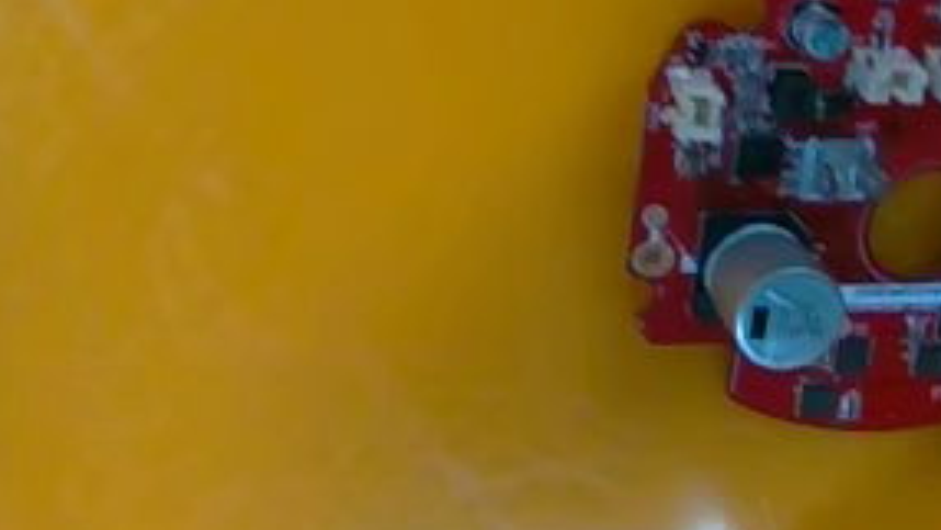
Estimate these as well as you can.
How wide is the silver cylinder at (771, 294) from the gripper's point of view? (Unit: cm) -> 1.5 cm.
